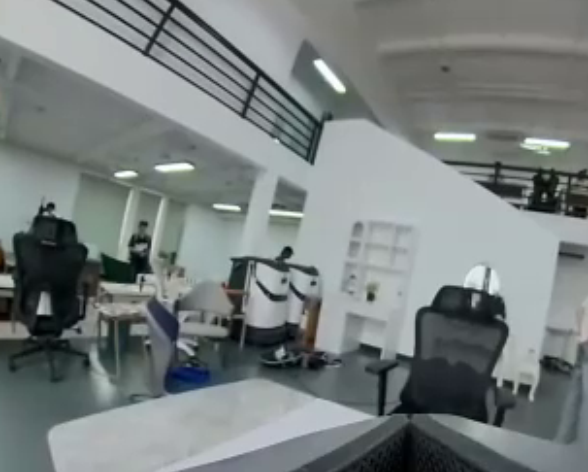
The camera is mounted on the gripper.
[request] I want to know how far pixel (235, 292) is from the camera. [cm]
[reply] Around 330.1 cm.
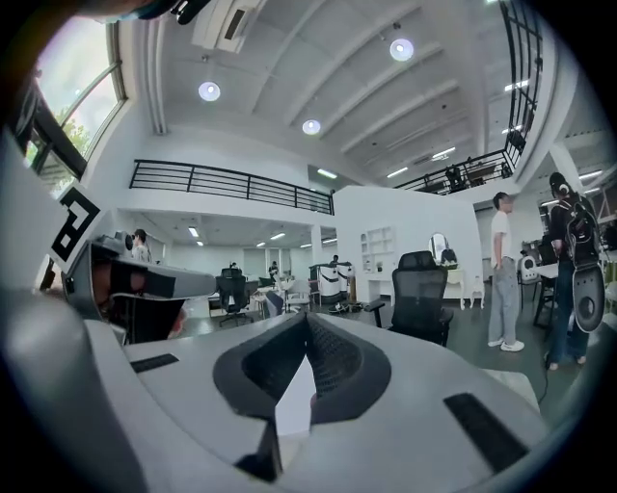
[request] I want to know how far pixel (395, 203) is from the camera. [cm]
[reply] Around 322.3 cm.
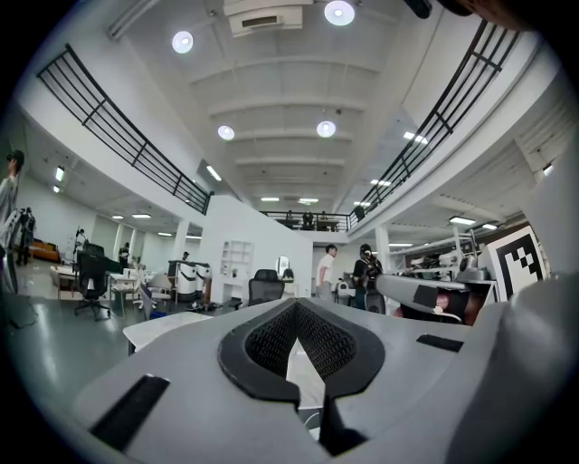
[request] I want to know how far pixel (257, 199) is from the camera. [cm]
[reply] Around 885.8 cm.
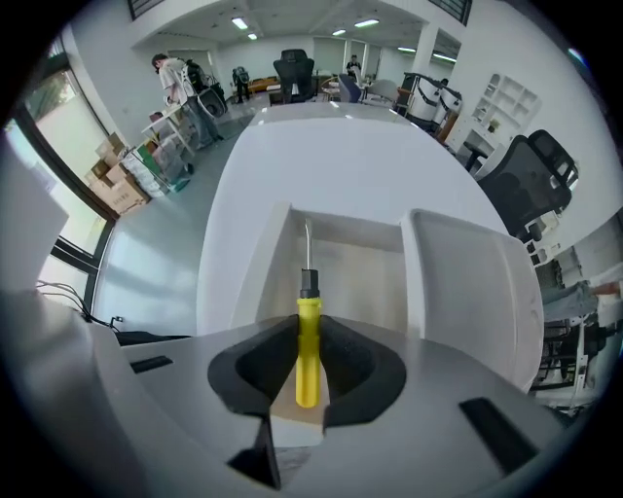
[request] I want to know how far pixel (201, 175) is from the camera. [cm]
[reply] Around 157.1 cm.
